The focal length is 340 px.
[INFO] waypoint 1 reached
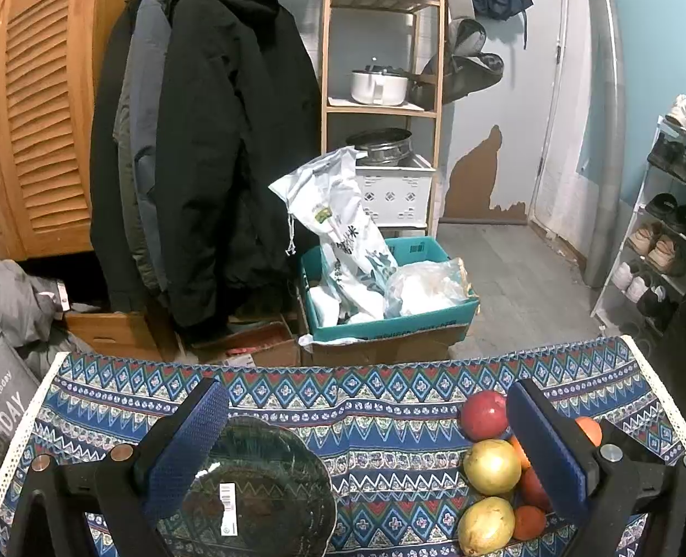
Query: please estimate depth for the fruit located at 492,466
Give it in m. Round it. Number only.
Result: 0.32
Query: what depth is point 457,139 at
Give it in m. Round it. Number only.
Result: 1.55
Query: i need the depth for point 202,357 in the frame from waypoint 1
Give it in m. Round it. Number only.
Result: 0.87
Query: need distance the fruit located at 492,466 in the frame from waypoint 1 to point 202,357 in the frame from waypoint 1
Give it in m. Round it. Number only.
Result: 0.79
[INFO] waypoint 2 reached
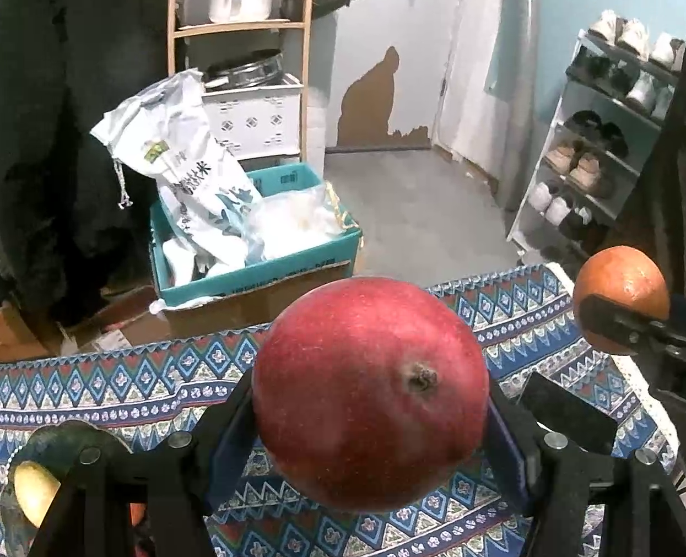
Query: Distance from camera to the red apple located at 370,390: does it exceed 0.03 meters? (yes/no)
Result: yes
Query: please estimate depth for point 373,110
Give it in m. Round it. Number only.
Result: 1.57
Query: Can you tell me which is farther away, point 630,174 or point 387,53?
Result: point 387,53
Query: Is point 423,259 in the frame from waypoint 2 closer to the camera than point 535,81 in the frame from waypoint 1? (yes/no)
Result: yes
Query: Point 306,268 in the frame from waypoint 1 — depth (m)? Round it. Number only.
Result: 0.77
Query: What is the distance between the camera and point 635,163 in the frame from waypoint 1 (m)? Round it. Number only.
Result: 1.01
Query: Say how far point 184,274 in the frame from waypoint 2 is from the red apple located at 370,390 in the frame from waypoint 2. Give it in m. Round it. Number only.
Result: 0.54
